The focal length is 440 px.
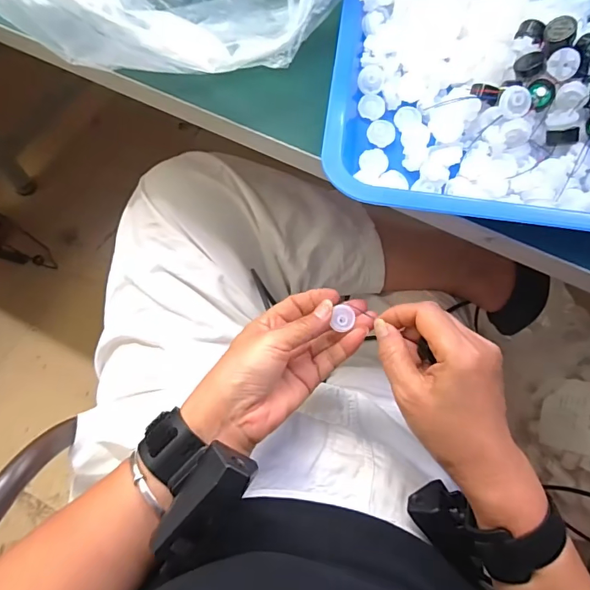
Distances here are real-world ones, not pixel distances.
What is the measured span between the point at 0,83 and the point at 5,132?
0.124m

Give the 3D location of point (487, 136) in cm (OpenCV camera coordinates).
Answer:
(13.8, -11.3, 30.6)

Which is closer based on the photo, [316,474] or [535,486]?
[535,486]

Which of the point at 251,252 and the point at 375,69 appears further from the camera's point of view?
the point at 251,252

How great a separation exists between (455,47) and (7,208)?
1186 mm

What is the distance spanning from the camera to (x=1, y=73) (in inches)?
46.19

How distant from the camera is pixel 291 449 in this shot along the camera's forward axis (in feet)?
1.177

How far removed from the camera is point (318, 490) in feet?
1.119

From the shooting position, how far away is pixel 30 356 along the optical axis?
102.4 cm

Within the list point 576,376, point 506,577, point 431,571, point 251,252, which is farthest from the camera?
point 576,376

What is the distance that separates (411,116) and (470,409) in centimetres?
22.0

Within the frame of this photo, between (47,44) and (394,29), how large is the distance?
279 millimetres

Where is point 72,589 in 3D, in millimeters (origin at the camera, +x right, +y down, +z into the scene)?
(-128, 171, 259)

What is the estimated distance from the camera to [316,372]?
341 millimetres

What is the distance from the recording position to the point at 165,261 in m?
0.435

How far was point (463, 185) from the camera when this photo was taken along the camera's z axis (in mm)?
299

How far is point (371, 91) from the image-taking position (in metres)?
0.344

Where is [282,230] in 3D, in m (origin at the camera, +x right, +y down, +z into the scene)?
(-0.012, -0.067, 0.463)

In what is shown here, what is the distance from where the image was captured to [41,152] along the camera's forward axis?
1254 millimetres

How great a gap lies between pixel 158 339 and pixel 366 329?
20.9 centimetres

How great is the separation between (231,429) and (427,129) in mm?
259

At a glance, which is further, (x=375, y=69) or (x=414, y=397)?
(x=375, y=69)

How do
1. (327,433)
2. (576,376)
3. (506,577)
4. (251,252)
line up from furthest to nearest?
(576,376), (251,252), (327,433), (506,577)
